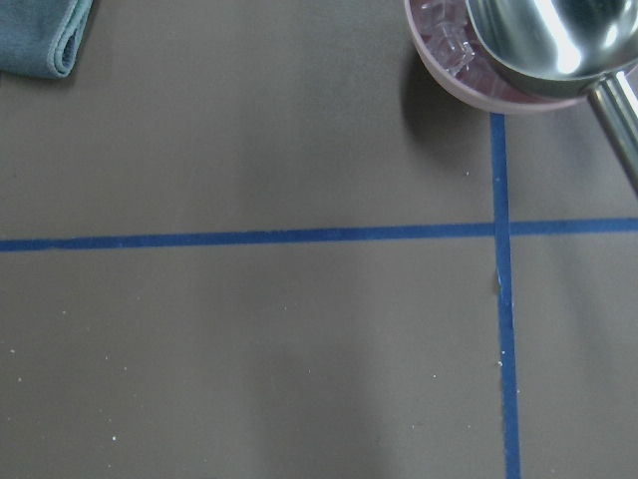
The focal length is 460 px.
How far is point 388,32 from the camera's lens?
345mm

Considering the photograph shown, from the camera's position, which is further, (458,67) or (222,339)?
(222,339)

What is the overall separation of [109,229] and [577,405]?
36.9 centimetres

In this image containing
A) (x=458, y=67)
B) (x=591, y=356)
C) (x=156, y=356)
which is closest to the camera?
(x=458, y=67)

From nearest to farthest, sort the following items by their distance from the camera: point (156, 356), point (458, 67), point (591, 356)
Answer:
point (458, 67)
point (591, 356)
point (156, 356)

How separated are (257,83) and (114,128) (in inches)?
4.76

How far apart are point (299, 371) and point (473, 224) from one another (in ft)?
0.546

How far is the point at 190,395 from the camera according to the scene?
35.0cm

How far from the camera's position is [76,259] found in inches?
14.42

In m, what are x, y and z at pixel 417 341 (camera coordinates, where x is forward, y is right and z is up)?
(0.333, 0.070, -0.075)

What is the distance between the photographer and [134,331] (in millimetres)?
358

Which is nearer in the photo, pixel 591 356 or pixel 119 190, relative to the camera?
pixel 591 356

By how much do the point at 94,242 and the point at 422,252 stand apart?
0.836 ft

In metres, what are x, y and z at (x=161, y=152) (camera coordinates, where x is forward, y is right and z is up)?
(0.362, -0.124, 0.067)

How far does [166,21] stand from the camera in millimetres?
366

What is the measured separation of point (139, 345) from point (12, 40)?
10.38 inches

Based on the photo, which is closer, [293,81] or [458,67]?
[458,67]

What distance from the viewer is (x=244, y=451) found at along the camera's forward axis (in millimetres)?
344

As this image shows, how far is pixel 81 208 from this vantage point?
368mm

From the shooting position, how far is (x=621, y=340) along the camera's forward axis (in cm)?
31.7

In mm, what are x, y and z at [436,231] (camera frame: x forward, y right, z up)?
(334, 84, 5)

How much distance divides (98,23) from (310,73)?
0.181 metres

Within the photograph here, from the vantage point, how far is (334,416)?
33.7 centimetres
